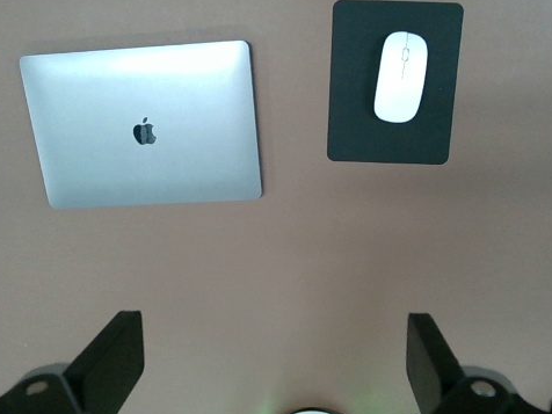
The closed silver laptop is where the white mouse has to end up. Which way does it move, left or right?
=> Left.
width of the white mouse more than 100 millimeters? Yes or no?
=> No.
